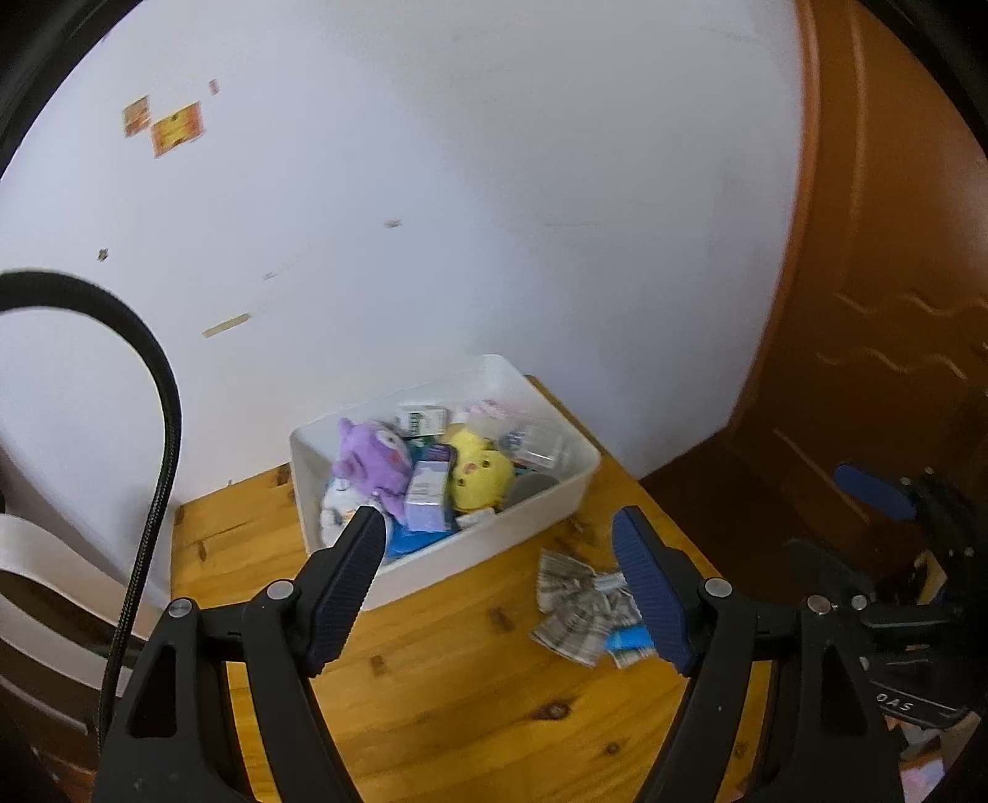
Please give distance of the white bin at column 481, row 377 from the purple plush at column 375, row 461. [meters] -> 0.189
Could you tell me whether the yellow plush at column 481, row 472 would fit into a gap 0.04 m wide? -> no
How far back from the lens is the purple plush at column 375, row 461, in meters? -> 0.376
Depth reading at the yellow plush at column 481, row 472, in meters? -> 0.409
